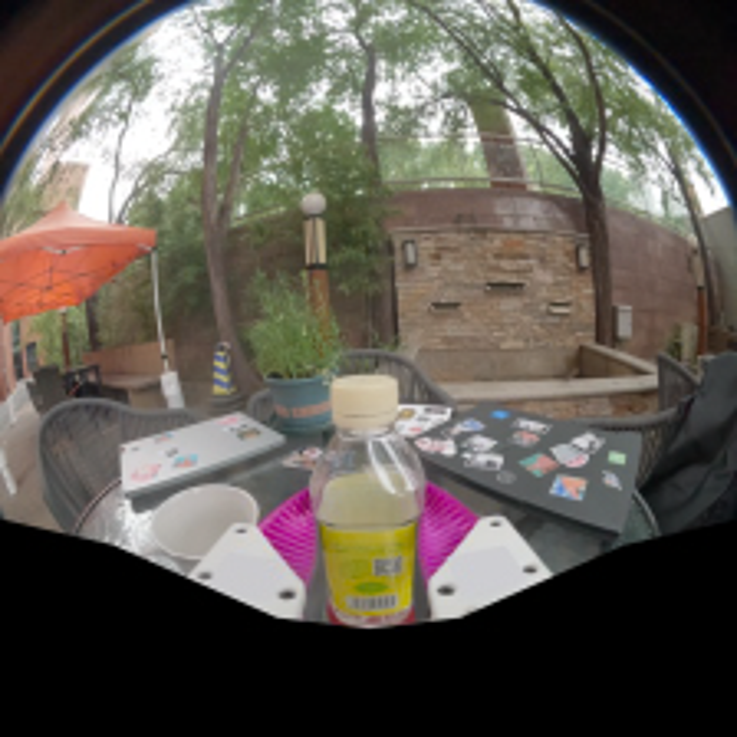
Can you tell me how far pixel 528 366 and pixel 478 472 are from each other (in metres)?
3.094

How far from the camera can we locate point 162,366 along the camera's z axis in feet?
8.758

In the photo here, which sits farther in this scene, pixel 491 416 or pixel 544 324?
pixel 544 324

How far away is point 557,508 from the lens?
0.778 feet

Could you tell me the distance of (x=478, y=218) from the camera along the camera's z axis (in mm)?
2600

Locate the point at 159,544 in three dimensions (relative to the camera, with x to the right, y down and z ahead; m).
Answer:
(-0.143, 0.121, 0.122)

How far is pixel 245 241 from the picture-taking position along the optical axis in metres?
2.935

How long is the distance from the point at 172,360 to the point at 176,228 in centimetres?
180.9

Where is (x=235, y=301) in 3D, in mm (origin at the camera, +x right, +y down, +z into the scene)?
(-1632, -796, 3144)

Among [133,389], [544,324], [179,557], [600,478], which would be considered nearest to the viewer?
[179,557]

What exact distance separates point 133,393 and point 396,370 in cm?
286.7

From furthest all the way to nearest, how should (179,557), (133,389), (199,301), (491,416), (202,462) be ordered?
(199,301)
(133,389)
(491,416)
(202,462)
(179,557)

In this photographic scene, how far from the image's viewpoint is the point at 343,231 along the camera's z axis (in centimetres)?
254.8

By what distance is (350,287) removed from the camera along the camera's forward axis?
2.671m

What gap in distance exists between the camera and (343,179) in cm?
241.6

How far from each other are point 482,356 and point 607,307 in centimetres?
188.4

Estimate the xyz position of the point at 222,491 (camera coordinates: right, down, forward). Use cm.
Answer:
(-12.6, 10.6, 20.3)

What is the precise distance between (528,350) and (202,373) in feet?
13.409

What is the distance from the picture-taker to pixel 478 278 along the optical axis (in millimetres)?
2766

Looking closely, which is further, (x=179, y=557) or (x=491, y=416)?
(x=491, y=416)

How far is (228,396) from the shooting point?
8.926ft

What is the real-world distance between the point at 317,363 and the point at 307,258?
2146mm

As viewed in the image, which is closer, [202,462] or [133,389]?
[202,462]
